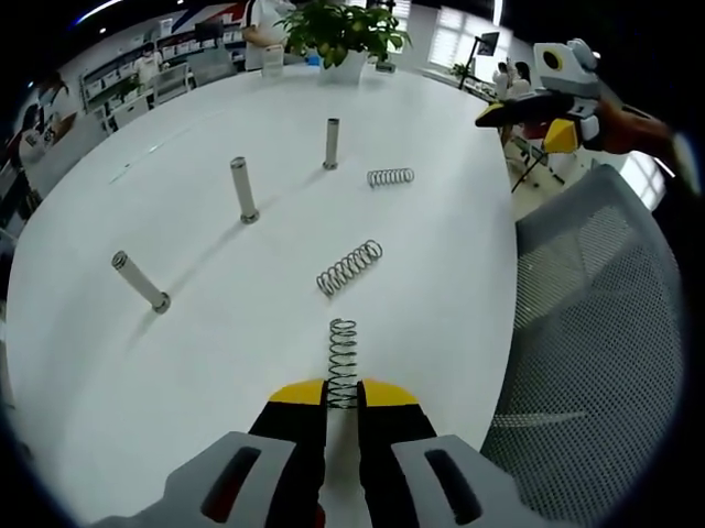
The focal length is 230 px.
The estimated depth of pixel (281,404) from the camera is 7.9 cm.
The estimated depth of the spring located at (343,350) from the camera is 13.4 cm.
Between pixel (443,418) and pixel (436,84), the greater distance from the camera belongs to pixel (436,84).
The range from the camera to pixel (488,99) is 179.7 cm.
